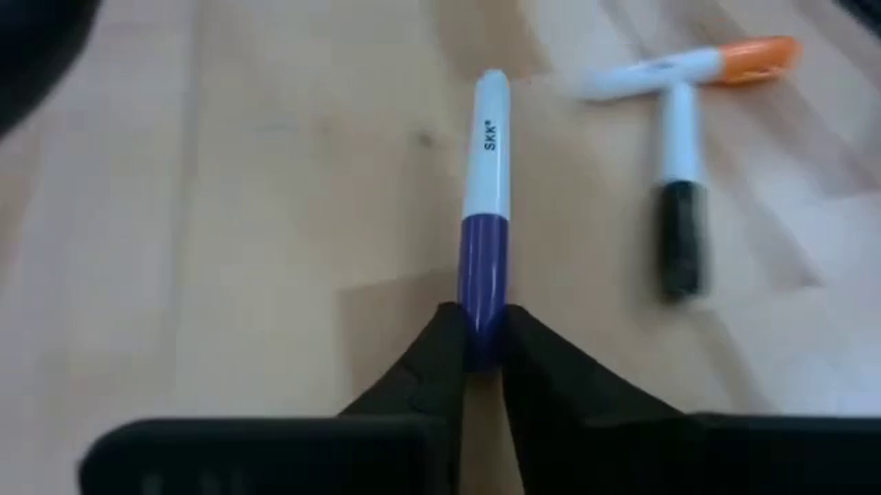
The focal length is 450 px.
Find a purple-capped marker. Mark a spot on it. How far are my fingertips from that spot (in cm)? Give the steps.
Where the fingertips would meet: pixel (484, 329), depth ≈ 11.0 cm
Purple-capped marker: pixel (482, 252), depth ≈ 10.3 cm
Forward = object depth − fingertip depth = 10.3 − 11.0 = -0.7 cm
Right of the fingertips ≈ -0.1 cm
Down from the fingertips ≈ -1.9 cm
Total distance = √(forward² + right² + down²) = √((-0.7)² + (-0.1)² + (-1.9)²) = 2.0 cm
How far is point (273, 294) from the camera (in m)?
0.11
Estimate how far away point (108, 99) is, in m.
0.14
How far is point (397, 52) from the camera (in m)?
0.15
